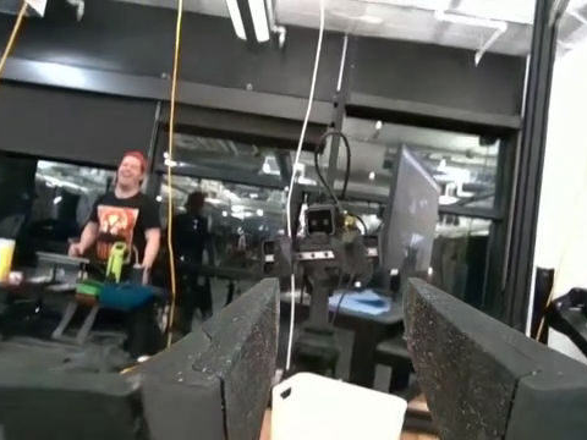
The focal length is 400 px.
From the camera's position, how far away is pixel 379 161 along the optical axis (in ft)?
11.45

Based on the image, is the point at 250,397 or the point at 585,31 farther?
the point at 585,31

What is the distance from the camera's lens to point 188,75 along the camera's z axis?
10.680 feet

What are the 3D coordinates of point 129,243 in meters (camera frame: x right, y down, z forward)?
(-1.070, 0.157, 2.599)

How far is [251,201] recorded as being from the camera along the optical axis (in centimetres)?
348.5

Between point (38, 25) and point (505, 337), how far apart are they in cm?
404.6

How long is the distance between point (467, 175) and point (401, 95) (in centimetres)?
99.6

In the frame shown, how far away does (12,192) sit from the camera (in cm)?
312.1

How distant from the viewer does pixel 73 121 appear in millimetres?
3183

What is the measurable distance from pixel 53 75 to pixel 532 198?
3553 mm

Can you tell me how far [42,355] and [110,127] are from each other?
190.2 cm

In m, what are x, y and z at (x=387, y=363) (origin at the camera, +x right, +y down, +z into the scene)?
(0.280, 0.430, 1.169)

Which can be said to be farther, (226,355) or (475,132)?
(475,132)

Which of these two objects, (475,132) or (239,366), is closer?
(239,366)

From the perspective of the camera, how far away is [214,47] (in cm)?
328.3

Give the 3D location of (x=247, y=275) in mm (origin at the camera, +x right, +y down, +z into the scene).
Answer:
(-400, 491, 3493)

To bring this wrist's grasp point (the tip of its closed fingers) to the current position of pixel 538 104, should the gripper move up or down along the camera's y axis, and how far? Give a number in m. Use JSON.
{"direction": "up", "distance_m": 0.247}

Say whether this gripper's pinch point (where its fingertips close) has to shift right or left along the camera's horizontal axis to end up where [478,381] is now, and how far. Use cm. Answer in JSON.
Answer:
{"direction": "right", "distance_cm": 1.9}

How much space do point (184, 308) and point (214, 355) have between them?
3.57 meters

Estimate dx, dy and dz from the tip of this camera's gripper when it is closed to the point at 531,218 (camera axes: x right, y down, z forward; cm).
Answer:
(44.2, -2.4, 63.2)

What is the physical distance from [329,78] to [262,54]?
0.60 m

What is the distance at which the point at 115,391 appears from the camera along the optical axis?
3.5cm

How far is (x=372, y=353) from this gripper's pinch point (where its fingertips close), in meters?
1.19

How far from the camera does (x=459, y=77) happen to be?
3.45 m

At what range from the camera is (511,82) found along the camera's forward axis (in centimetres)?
347.6
